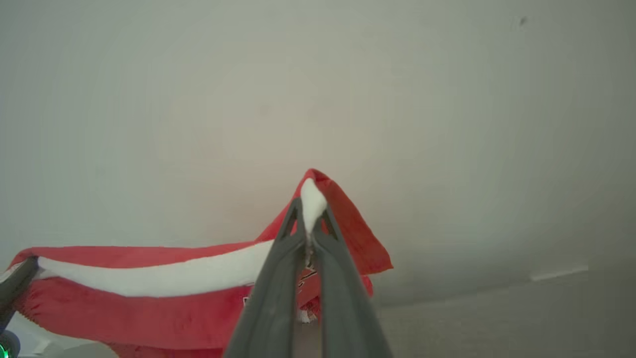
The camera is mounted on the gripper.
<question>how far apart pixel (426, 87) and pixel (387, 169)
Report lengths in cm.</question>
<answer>Approx. 10.0 cm.</answer>
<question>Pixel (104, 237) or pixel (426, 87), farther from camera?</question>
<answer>Pixel (104, 237).</answer>
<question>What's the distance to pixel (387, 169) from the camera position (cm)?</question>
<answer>Approx. 30.2 cm.</answer>
